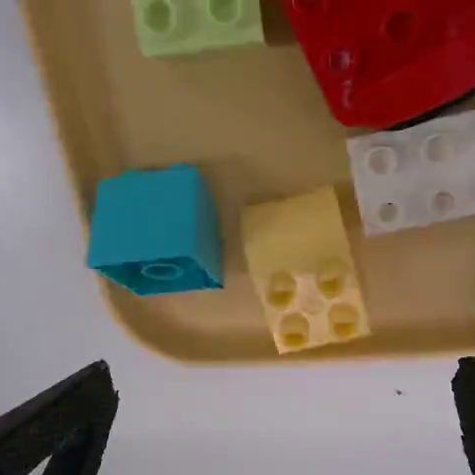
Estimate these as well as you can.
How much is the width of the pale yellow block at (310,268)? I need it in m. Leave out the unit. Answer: 0.032
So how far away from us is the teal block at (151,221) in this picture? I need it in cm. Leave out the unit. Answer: 11.5
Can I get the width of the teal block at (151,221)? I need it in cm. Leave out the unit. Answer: 3.9
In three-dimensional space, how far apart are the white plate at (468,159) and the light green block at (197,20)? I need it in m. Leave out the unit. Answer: 0.081
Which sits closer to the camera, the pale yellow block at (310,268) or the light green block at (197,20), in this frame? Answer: light green block
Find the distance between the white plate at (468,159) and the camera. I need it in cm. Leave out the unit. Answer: 10.9
